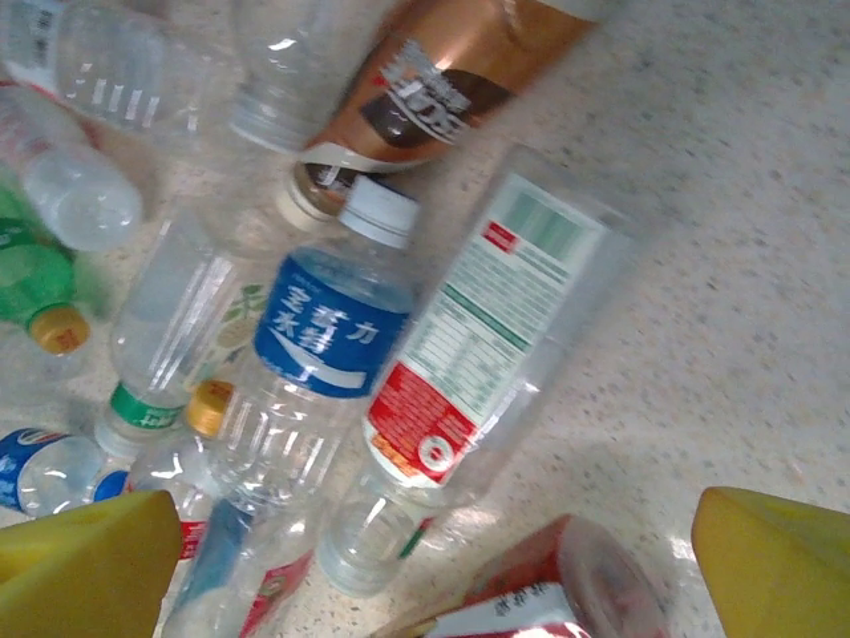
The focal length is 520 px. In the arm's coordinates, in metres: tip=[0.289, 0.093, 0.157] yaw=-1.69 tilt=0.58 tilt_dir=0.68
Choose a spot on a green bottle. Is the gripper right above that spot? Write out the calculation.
Green bottle: at (36, 275)
Going straight down, the gripper lands at: (578, 382)
Offset right in the picture: about -0.342 m
Offset up in the picture: about 0.056 m
Picture right, in the arm's axes = (cos(yaw), sin(yaw)) = (cos(-1.69), sin(-1.69)) = (-0.119, -0.993)
Picture up, in the arm's axes = (-sin(yaw), cos(yaw)) = (0.993, -0.119)
Move = offset right * picture right + offset up * picture up = -0.342 * (-0.119, -0.993) + 0.056 * (0.993, -0.119) = (0.096, 0.333) m
Goal = tip + move = (0.289, 0.093) + (0.096, 0.333) = (0.385, 0.426) m
Distance to move = sqrt(0.096^2 + 0.333^2) = 0.347 m
Lined up (within 0.02 m)? 0.347 >= 0.02, so no
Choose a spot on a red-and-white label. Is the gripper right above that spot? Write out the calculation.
Red-and-white label: at (282, 581)
Going straight down, the gripper lands at: (578, 382)
Offset right in the picture: about -0.139 m
Offset up in the picture: about -0.104 m
Picture right, in the arm's axes = (cos(yaw), sin(yaw)) = (cos(-1.69), sin(-1.69)) = (-0.119, -0.993)
Picture up, in the arm's axes = (-sin(yaw), cos(yaw)) = (0.993, -0.119)
Move = offset right * picture right + offset up * picture up = -0.139 * (-0.119, -0.993) + (-0.104) * (0.993, -0.119) = (-0.087, 0.150) m
Goal = tip + move = (0.289, 0.093) + (-0.087, 0.150) = (0.202, 0.243) m
Distance to move = sqrt((-0.087)^2 + 0.150^2) = 0.173 m
Lined up (within 0.02 m)? 0.173 >= 0.02, so no
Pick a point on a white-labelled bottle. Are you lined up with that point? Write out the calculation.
White-labelled bottle: at (173, 465)
Going straight down, the gripper lands at: (578, 382)
Offset right in the picture: about -0.204 m
Offset up in the picture: about -0.051 m
Picture right, in the arm's axes = (cos(yaw), sin(yaw)) = (cos(-1.69), sin(-1.69)) = (-0.119, -0.993)
Picture up, in the arm's axes = (-sin(yaw), cos(yaw)) = (0.993, -0.119)
Move = offset right * picture right + offset up * picture up = -0.204 * (-0.119, -0.993) + (-0.051) * (0.993, -0.119) = (-0.026, 0.209) m
Goal = tip + move = (0.289, 0.093) + (-0.026, 0.209) = (0.263, 0.302) m
Distance to move = sqrt((-0.026)^2 + 0.209^2) = 0.211 m
Lined up (within 0.02 m)? 0.211 >= 0.02, so no
